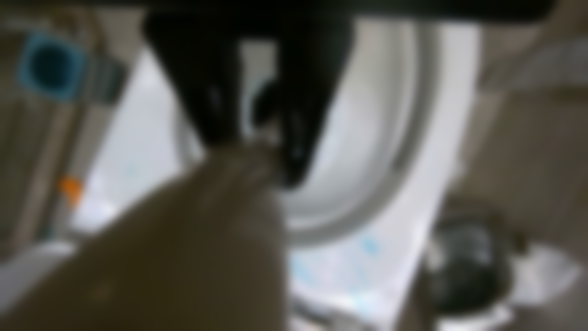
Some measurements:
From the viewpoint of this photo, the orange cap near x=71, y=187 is 47 cm away.
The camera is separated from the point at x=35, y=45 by 53 cm.
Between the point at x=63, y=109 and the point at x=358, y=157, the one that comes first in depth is the point at x=358, y=157.
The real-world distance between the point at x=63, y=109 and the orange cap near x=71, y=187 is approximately 30 cm.
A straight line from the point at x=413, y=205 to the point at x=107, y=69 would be 65 cm long.
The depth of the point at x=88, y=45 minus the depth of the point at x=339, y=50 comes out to 58 cm.
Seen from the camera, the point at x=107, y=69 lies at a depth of 62 cm.
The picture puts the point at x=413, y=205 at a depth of 35 cm.
